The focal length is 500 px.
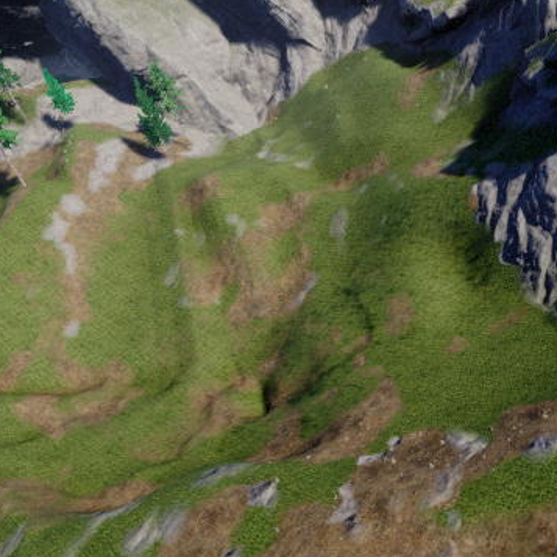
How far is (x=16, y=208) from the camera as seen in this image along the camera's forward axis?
61.6 m

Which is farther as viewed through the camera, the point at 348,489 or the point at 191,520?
the point at 191,520

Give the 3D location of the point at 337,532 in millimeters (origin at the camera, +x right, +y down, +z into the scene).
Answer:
(2613, 11035, 21275)

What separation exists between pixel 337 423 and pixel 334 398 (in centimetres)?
306

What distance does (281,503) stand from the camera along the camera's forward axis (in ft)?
79.3

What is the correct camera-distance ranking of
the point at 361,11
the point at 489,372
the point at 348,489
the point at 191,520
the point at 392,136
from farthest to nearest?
1. the point at 361,11
2. the point at 392,136
3. the point at 489,372
4. the point at 191,520
5. the point at 348,489

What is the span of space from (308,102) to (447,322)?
4688cm

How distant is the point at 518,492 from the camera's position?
19514mm

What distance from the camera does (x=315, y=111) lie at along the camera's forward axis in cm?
6990

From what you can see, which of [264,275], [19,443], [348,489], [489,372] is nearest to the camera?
[348,489]

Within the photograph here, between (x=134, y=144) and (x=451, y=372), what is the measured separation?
56.4m

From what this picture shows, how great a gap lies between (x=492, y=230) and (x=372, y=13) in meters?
48.0

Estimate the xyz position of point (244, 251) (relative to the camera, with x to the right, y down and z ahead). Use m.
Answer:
(-3.52, -2.78, 53.49)

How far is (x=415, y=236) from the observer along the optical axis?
43971 mm

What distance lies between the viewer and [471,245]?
40.3m

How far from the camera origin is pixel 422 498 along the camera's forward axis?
69.6 ft

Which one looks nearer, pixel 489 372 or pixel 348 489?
pixel 348 489

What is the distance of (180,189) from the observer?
63230 millimetres

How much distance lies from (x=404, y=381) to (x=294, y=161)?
39122 mm

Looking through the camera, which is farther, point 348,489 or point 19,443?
point 19,443

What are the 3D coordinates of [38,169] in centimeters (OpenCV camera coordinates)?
(-3263, -1485, 7038)

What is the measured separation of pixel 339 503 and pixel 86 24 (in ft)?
255

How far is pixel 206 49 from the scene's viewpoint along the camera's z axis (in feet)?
255
